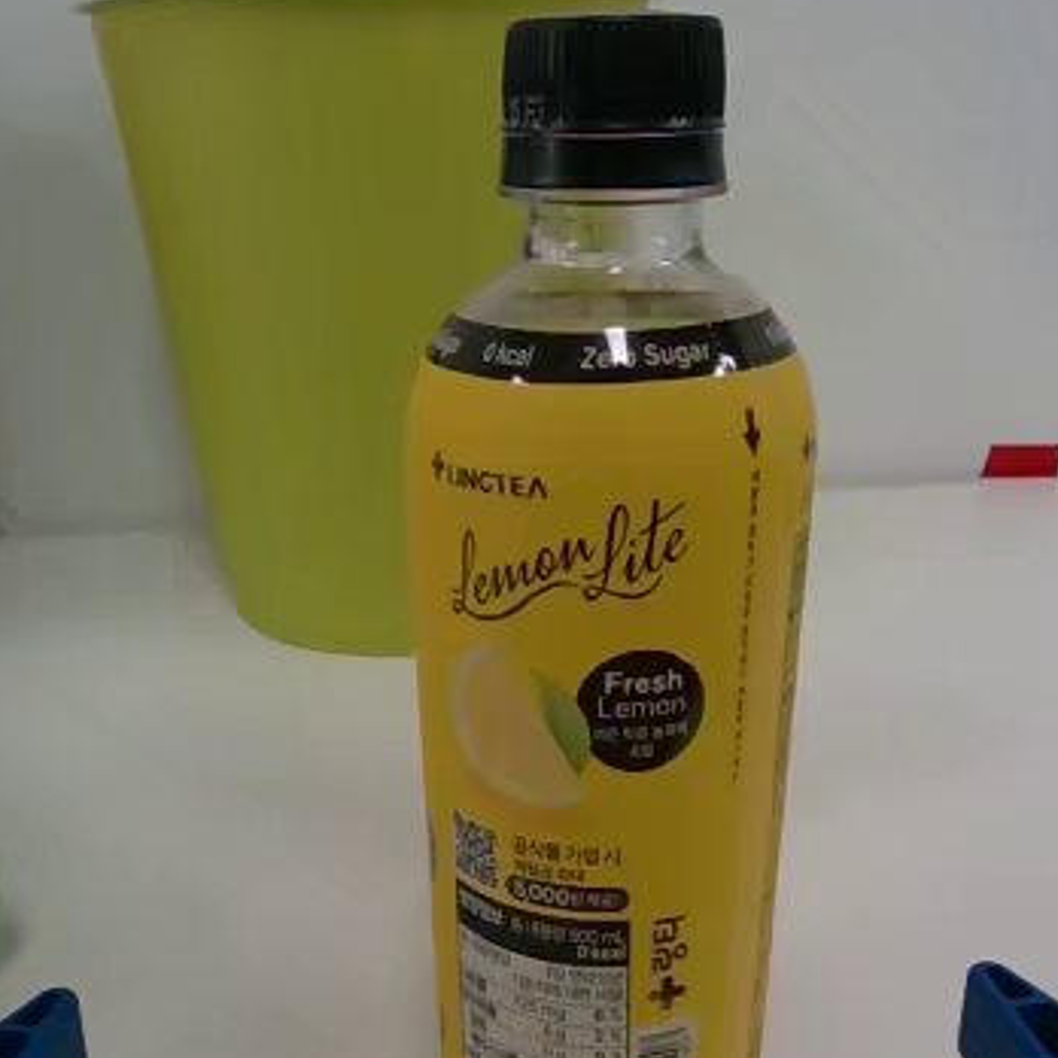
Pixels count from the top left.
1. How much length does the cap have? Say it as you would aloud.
Three centimetres.
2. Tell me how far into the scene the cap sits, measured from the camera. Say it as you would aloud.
Fifteen centimetres.
